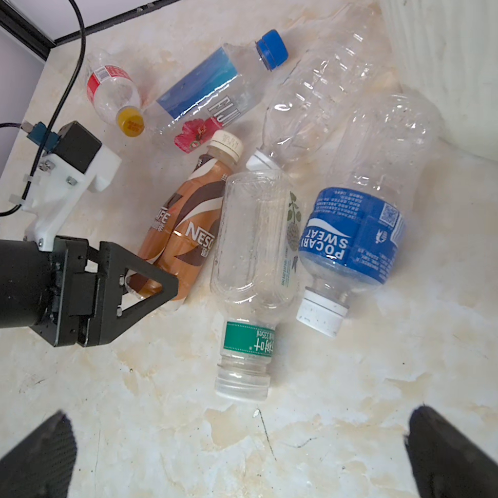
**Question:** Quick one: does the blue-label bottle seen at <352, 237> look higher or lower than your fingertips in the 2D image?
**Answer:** The blue-label bottle seen at <352, 237> is higher in the 2D image.

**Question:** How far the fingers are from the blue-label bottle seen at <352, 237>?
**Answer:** Close to 154 millimetres.

